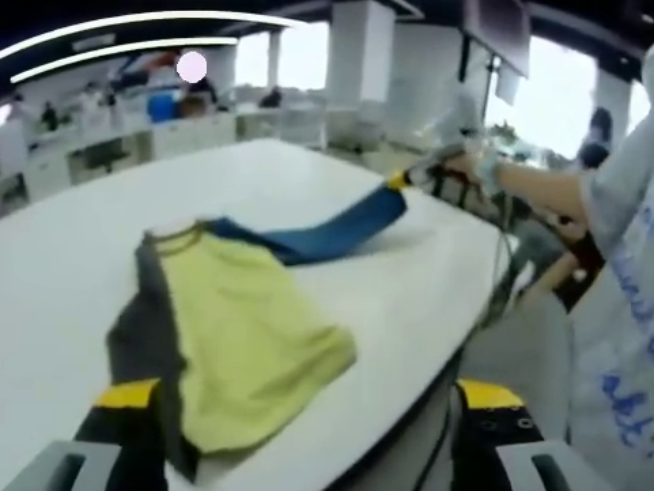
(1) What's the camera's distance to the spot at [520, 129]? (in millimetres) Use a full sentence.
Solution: The spot at [520, 129] appears at a camera distance of 3058 millimetres.
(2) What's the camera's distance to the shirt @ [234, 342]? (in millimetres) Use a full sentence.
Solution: The shirt @ [234, 342] appears at a camera distance of 335 millimetres.
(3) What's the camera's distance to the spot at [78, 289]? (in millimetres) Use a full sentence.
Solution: The spot at [78, 289] appears at a camera distance of 362 millimetres.
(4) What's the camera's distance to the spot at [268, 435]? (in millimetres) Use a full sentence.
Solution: The spot at [268, 435] appears at a camera distance of 239 millimetres.
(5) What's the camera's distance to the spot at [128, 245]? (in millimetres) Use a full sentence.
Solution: The spot at [128, 245] appears at a camera distance of 489 millimetres.
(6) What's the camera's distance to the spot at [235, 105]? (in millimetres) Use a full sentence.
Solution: The spot at [235, 105] appears at a camera distance of 2529 millimetres.
